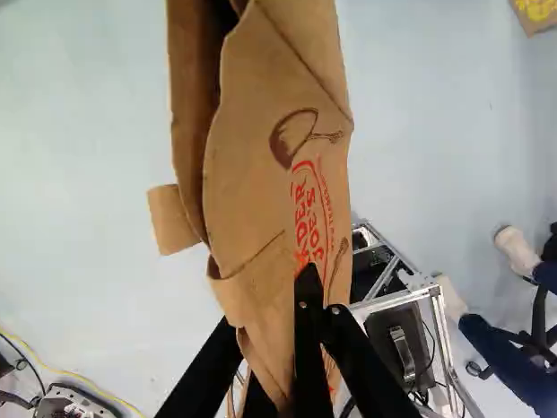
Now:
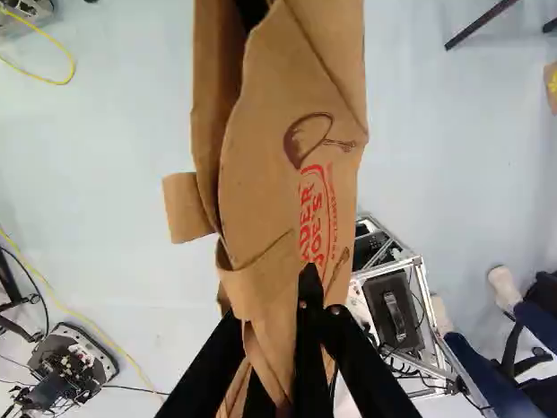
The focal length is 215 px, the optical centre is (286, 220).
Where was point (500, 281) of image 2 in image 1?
[511, 244]
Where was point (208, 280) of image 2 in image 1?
[187, 311]
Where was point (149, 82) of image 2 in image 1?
[63, 111]
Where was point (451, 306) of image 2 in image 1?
[461, 283]
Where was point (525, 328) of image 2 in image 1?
[549, 293]
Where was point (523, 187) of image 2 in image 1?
[513, 130]
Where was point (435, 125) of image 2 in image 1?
[393, 81]
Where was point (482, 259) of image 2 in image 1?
[484, 224]
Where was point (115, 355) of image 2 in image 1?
[116, 406]
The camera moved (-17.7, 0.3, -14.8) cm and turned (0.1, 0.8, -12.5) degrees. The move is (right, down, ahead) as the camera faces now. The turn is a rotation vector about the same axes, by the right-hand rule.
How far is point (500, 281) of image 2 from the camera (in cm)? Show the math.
Same point in image 1: (511, 244)
Lens distortion: too large to triangulate
Depth ≈ 109.2 cm
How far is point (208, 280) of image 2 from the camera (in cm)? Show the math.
Same point in image 1: (187, 311)
Lens distortion: small
Corrected for the turn = (187, 311) rotated by (-0.1, -0.8, 12.5) degrees = (166, 288)
Shift in x = 166 − 208 = -42 px
Pixels from centre = 166 − 286 = -120 px
Depth = (focal length × move right − pixels from centre × move ahead) / shift = (215 × (-17.7) − (-120) × (-14.8)) / (-42) = (-3805.5 − 1776) / (-42) = -5581.5 / (-42) = 132.9 cm
